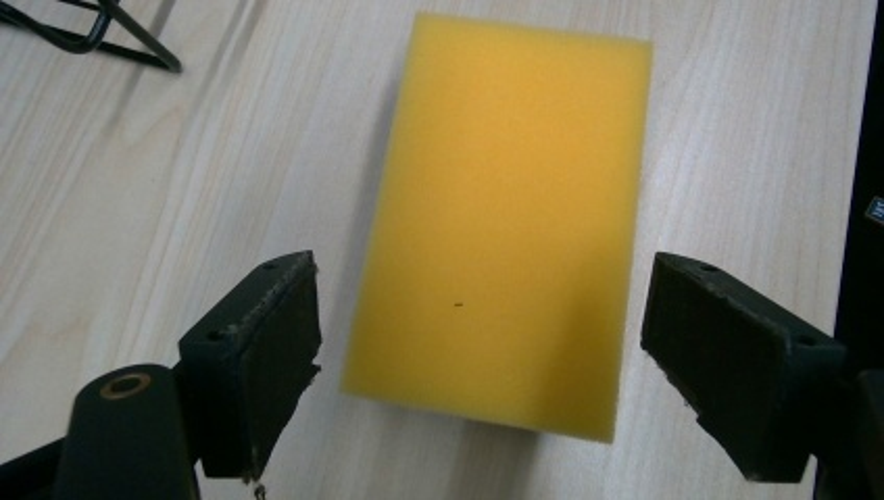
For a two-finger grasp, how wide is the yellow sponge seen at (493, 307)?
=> 6.8 centimetres.
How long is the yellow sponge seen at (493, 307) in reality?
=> 10.9 centimetres.
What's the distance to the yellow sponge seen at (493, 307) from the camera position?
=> 11.7 centimetres.
